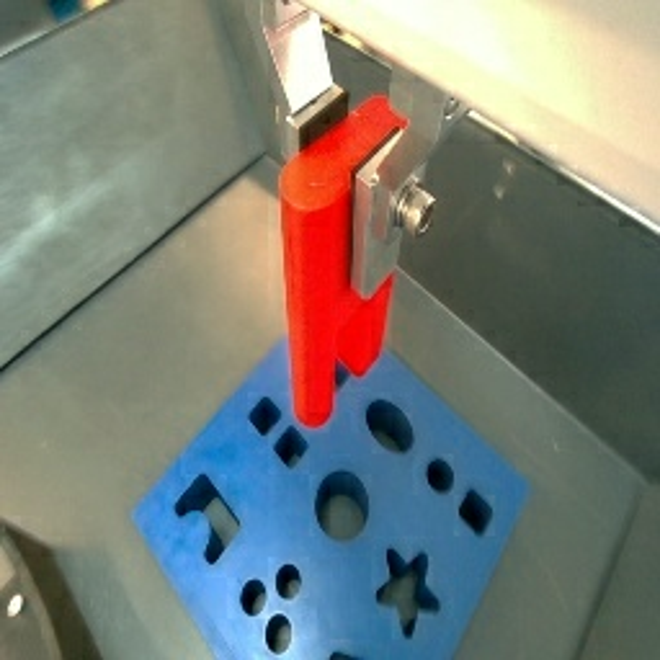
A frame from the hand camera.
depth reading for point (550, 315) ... 38.5 cm
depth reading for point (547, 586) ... 33.7 cm
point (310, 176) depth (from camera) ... 12.0 cm
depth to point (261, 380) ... 37.0 cm
